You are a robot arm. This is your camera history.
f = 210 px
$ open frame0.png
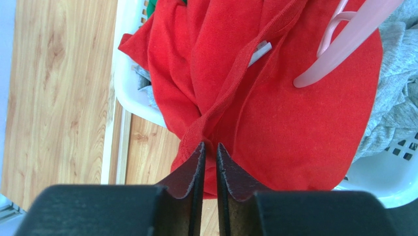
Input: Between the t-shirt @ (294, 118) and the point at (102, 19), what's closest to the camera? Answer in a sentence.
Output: Checking the t-shirt @ (294, 118) against the point at (102, 19), the one with less depth is the t-shirt @ (294, 118).
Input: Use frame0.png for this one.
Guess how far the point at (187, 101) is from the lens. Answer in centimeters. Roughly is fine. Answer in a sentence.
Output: Looking through the camera, the point at (187, 101) is about 23 cm away.
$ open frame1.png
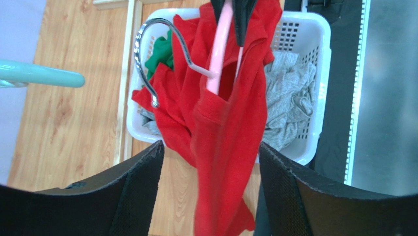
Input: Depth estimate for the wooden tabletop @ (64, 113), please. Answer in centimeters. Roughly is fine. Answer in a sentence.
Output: Seen from the camera, the wooden tabletop @ (64, 113) lies at a depth of 58 cm.
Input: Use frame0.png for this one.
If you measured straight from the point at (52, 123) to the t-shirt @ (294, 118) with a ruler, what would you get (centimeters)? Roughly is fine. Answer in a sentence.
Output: The point at (52, 123) and the t-shirt @ (294, 118) sit about 54 cm from each other.
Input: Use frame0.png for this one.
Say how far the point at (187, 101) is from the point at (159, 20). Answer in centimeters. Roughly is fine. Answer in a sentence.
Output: The segment joining the point at (187, 101) and the point at (159, 20) has a length of 9 cm.
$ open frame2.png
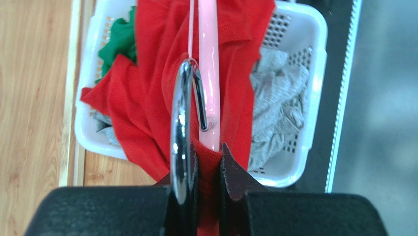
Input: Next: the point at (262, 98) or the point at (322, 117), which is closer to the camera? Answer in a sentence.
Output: Between the point at (262, 98) and the point at (322, 117), the one closer to the camera is the point at (262, 98).
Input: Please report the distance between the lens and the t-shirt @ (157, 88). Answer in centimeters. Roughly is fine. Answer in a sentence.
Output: Seen from the camera, the t-shirt @ (157, 88) lies at a depth of 27 cm.
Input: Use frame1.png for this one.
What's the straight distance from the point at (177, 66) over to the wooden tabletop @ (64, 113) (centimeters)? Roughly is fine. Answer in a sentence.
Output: The straight-line distance between the point at (177, 66) and the wooden tabletop @ (64, 113) is 42 cm.
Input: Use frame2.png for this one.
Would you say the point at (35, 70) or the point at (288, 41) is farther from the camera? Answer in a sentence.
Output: Between the point at (35, 70) and the point at (288, 41), the greater distance from the camera belongs to the point at (35, 70).
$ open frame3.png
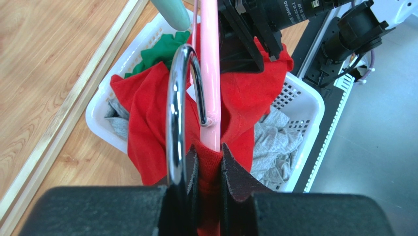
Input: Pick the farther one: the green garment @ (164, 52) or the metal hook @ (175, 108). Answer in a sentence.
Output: Between the green garment @ (164, 52) and the metal hook @ (175, 108), the object deeper in the scene is the green garment.
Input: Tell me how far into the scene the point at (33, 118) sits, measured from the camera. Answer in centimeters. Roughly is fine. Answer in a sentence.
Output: The distance between the lens and the point at (33, 118) is 40 cm.
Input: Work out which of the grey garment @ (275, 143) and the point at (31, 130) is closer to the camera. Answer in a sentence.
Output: Out of the grey garment @ (275, 143) and the point at (31, 130), closest to the camera is the grey garment @ (275, 143).
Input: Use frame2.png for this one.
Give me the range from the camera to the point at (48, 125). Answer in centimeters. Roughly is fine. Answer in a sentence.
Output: Measured from the camera, the point at (48, 125) is 44 cm away.
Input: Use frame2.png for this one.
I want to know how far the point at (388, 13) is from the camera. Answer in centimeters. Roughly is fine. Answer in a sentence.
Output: The camera is separated from the point at (388, 13) by 41 cm.
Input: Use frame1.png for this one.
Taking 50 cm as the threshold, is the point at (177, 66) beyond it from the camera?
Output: No.
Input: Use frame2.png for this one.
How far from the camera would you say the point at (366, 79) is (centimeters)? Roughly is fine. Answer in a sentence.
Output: The scene depth at the point at (366, 79) is 41 cm.
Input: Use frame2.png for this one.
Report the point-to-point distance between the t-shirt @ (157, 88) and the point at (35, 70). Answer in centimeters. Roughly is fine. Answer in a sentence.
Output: distance from the t-shirt @ (157, 88) to the point at (35, 70) is roughly 35 cm
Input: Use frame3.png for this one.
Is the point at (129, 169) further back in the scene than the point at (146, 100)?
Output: Yes.
